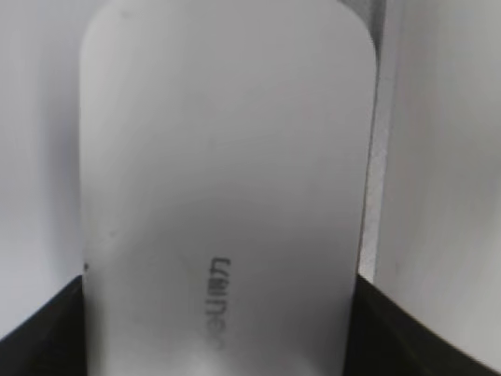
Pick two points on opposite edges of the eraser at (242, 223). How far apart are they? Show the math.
Real span ≈ 6.0 cm
Opposite edges: (83, 223), (360, 223)
Apparent span = 360 - 83 = 277 px
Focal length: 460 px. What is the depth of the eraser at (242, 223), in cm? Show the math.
Depth = focal length × real span / apparent span = 460 × 6.0 / 277 = 10.0 cm
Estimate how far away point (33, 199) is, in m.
0.14
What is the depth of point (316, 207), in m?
0.10
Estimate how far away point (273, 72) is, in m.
0.10
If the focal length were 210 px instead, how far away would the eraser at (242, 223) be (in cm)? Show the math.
Depth = focal length × real span / apparent span = 210 × 6.0 / 277 = 4.5 cm
